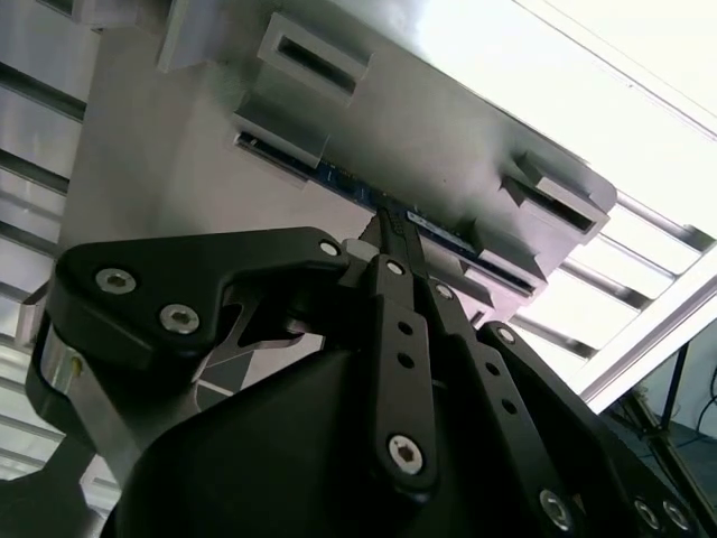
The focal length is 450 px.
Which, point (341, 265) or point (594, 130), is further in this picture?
point (594, 130)

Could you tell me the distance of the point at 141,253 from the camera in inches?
3.38

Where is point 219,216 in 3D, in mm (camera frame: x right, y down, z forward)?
(-64, -22, 205)

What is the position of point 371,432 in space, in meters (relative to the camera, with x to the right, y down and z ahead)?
(0.002, 0.025, 0.066)

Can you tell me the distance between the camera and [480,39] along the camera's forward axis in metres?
0.166

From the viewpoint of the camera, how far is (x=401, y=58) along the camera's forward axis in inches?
6.59

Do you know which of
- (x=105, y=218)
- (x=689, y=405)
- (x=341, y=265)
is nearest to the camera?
(x=341, y=265)

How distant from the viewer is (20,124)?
0.193 meters

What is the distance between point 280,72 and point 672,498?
0.568 feet

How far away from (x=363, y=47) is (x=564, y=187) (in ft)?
0.302

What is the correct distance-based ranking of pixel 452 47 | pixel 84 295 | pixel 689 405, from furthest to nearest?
1. pixel 689 405
2. pixel 452 47
3. pixel 84 295

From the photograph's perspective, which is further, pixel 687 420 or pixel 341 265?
pixel 687 420

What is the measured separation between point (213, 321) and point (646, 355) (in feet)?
0.830

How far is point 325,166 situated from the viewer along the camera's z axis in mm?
181

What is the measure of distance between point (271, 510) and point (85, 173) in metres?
0.193

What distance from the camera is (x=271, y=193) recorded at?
198 mm

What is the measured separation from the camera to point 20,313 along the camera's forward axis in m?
0.193

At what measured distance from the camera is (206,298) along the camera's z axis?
8.3 centimetres

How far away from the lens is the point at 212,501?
5.4 centimetres

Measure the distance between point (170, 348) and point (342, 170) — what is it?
5.14 inches

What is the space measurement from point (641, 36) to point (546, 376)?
0.137 meters

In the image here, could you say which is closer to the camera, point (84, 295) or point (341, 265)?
point (84, 295)

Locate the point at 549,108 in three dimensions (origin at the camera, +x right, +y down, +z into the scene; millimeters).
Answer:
(78, -64, 178)
